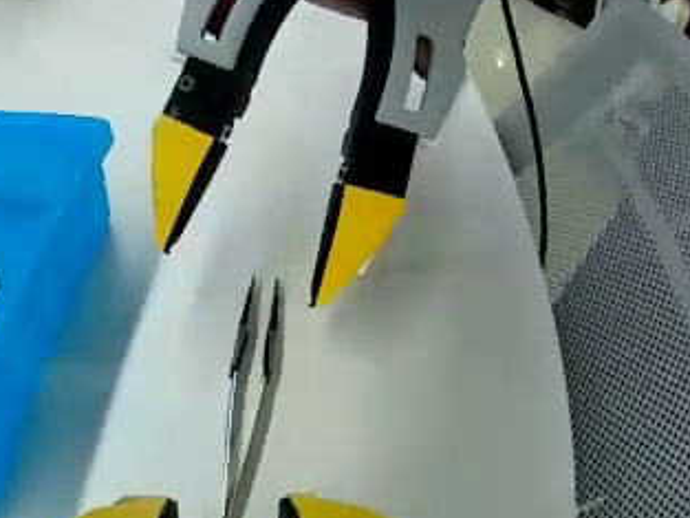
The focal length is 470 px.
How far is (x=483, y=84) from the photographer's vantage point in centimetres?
220.6

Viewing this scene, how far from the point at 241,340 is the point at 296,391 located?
29 millimetres

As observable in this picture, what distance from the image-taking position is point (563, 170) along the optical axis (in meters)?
1.772

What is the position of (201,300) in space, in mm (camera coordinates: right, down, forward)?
(-59, 17, 185)

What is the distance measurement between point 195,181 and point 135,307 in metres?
0.063

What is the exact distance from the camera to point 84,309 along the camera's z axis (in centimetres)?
16.7

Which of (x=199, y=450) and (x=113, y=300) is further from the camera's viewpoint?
(x=113, y=300)

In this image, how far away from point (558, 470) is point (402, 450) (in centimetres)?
8.0

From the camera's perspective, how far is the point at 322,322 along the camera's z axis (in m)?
0.194

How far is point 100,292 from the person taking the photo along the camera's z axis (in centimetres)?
17.4

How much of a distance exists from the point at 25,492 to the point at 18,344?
0.175ft

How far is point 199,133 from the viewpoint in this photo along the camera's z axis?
0.468 ft

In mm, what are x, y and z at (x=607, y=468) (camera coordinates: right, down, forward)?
(159, 111, 217)

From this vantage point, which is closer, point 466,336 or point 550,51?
point 466,336

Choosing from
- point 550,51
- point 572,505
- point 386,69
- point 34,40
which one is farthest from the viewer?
point 550,51

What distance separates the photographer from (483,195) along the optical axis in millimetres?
284

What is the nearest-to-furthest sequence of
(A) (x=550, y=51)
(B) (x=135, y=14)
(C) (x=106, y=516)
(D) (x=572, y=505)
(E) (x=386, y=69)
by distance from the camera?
(C) (x=106, y=516) → (E) (x=386, y=69) → (D) (x=572, y=505) → (B) (x=135, y=14) → (A) (x=550, y=51)

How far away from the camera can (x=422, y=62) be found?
0.148 m

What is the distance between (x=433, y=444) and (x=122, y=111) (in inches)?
9.88

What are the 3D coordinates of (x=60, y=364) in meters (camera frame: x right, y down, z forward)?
(-0.106, 0.040, 0.149)

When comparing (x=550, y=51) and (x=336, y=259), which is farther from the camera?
(x=550, y=51)

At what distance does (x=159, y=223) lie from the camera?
0.152 meters

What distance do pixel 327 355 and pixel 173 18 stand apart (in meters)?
0.337
